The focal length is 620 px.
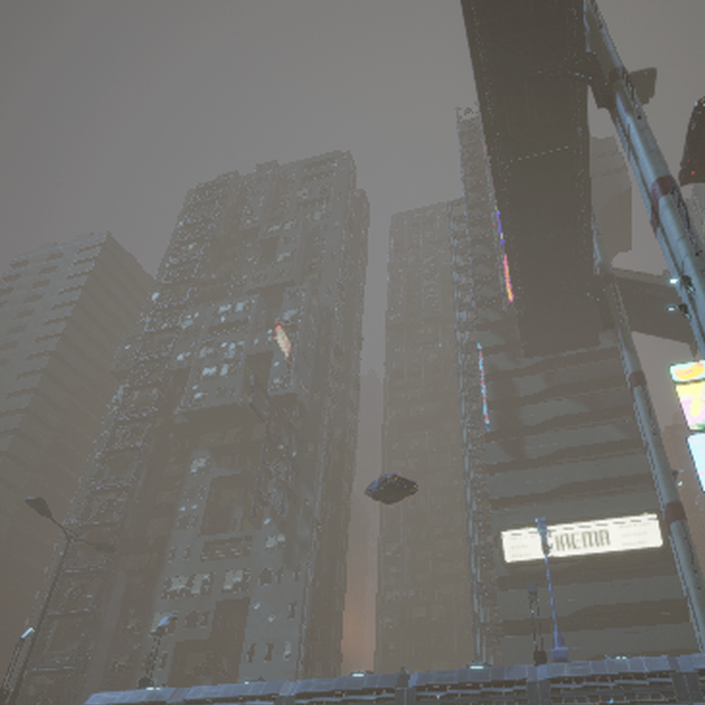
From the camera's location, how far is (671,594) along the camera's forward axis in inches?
1385

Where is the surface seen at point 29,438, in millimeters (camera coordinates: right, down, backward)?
(-37045, 10391, -74036)

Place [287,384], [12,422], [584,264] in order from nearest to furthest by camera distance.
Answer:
[584,264] < [287,384] < [12,422]

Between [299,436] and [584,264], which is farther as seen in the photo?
[299,436]

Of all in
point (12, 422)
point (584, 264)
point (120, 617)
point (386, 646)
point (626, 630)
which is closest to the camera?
point (626, 630)

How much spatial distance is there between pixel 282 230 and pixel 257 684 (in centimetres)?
5867

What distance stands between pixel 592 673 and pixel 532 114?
29.5m

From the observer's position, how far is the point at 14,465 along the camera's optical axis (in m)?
70.8

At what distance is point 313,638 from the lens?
46.0 m

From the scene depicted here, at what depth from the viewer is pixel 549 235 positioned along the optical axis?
41.8m

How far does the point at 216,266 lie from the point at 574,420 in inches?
2009

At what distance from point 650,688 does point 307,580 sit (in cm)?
2967

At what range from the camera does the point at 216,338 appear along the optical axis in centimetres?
6652

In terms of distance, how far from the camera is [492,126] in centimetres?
3724

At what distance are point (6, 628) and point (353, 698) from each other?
53668mm

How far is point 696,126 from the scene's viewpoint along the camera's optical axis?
98.0 feet

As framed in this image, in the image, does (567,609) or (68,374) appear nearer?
(567,609)

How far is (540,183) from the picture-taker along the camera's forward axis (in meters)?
39.1

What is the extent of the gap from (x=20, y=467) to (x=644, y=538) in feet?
220

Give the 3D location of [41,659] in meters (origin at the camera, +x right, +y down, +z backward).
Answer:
(-24.15, 24.17, -47.85)

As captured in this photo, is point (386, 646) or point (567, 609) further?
point (386, 646)

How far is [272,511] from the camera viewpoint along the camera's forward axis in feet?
174

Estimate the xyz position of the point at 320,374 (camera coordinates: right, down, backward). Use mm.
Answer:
(-2973, 2515, -62114)
